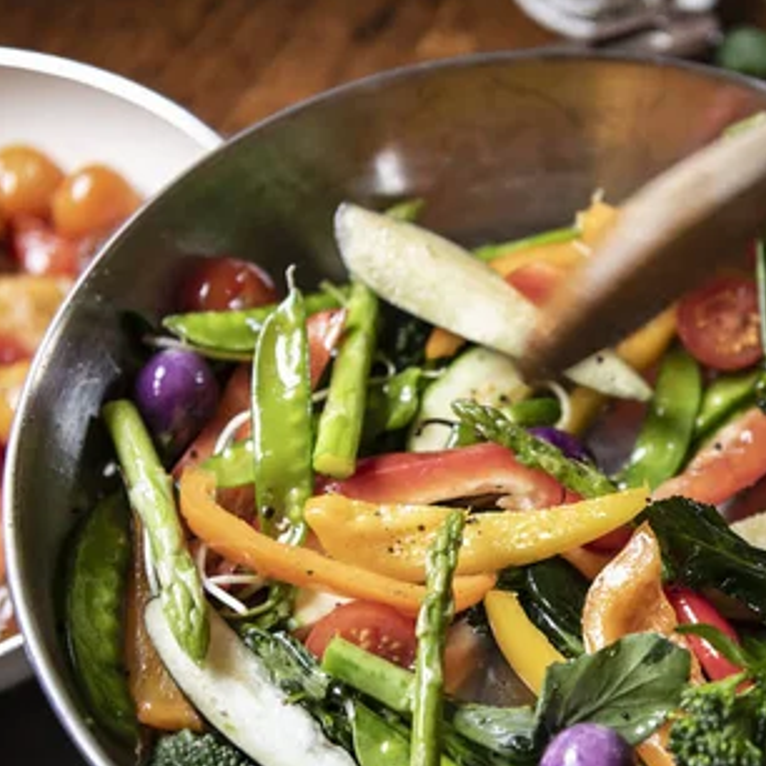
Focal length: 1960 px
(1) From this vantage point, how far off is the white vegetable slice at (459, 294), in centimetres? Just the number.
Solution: 53.7
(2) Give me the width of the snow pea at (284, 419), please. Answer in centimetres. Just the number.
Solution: 1.6
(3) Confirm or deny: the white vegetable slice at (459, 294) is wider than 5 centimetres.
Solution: no
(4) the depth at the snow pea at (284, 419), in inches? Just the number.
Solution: 19.9
